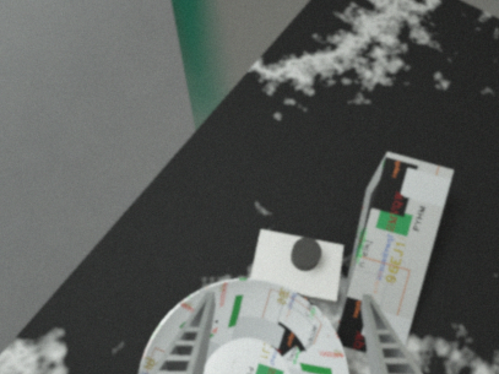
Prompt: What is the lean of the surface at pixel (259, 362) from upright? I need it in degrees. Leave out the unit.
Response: 90

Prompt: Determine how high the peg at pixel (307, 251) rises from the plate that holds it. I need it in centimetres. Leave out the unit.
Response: 1.5

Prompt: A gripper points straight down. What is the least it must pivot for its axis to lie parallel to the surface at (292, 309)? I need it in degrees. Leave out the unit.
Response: 30

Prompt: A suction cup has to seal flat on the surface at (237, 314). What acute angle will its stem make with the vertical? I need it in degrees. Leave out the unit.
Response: 54

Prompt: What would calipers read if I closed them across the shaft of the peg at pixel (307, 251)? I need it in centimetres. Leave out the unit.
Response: 2.5

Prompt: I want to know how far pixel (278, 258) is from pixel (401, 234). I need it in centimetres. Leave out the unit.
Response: 10.3

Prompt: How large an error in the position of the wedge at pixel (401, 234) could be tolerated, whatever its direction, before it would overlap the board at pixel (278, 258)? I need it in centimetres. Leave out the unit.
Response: 0.7

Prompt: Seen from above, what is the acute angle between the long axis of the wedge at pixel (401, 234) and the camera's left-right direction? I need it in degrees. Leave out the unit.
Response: 73

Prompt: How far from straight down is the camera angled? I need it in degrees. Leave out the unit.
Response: 27

